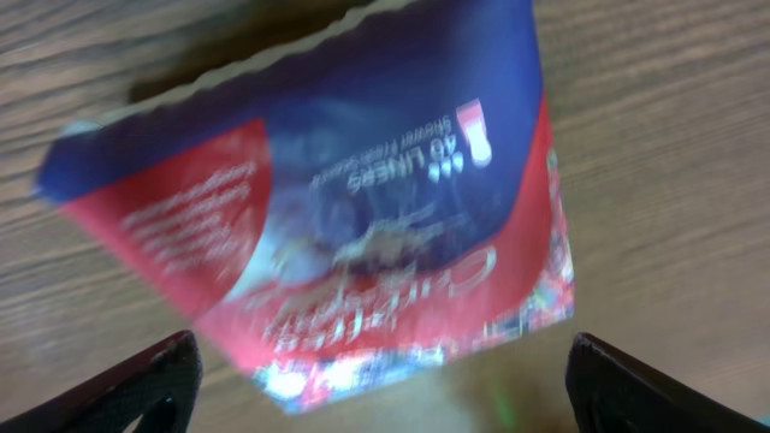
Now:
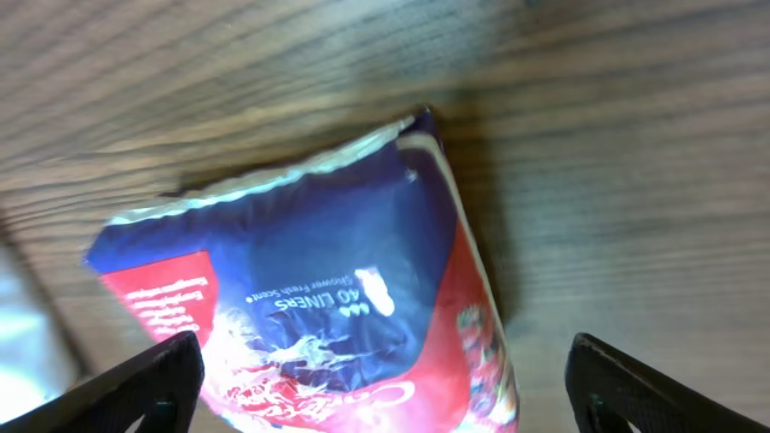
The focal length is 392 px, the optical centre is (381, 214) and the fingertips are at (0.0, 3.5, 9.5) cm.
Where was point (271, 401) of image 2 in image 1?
[336, 318]
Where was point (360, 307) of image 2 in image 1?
[452, 161]
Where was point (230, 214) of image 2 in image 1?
[268, 79]
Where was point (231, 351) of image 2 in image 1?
[285, 264]
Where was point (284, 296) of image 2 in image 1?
[362, 164]
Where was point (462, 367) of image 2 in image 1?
[547, 218]
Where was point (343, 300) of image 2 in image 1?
[436, 154]
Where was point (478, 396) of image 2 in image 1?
[553, 252]
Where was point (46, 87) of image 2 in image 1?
out of view
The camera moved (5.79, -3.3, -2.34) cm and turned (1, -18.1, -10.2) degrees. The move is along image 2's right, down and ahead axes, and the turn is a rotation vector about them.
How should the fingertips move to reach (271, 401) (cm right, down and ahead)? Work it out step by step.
Match in image 1: (336, 318)
Lens distortion: small
Without the rotation = (336, 318) rotated by (-1, 18.1, 10.2) degrees = (442, 327)
Disparity in x = 442 - 271 = 171 px
Pixels from centre = 442 - 381 = 61 px
Depth = (focal length * move right - pixels from centre * move ahead) / disparity = (392 * 5.79 - 61 * (-2.34)) / 171 = (2269.68 - (-142.74)) / 171 = 2412.42 / 171 = 14.1 cm
Right of the camera = (x - centre x) * depth / focal length = (271 - 381) * 14.1 / 392 = -4.0 cm
Down from the camera = (y - centre y) * depth / focal length = (401 - 214) * 14.1 / 392 = 6.7 cm
Offset = (right, down, depth) - fingertips = (-4.0, 6.7, 14.1) - (0.0, 3.5, 9.5) = (-4.0, 3.2, 4.6) cm
Would the fingertips close on that exact spot? no
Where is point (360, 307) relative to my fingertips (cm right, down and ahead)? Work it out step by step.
Match in image 1: (452, 161)
Lens distortion: small
Without the rotation = (452, 161) rotated by (-1, 18.1, 10.2) degrees = (601, 189)
Disparity in x = 601 - 360 = 241 px
Pixels from centre = 601 - 381 = 220 px
Depth = (focal length * move right - pixels from centre * move ahead) / disparity = (392 * 5.79 - 220 * (-2.34)) / 241 = (2269.68 - (-514.8)) / 241 = 2784.48 / 241 = 11.6 cm
Right of the camera = (x - centre x) * depth / focal length = (360 - 381) * 11.6 / 392 = -0.6 cm
Down from the camera = (y - centre y) * depth / focal length = (307 - 214) * 11.6 / 392 = 2.8 cm
Offset = (right, down, depth) - fingertips = (-0.6, 2.8, 11.6) - (0.0, 3.5, 9.5) = (-0.6, -0.7, 2.1) cm
Would the fingertips close on that exact spot? no
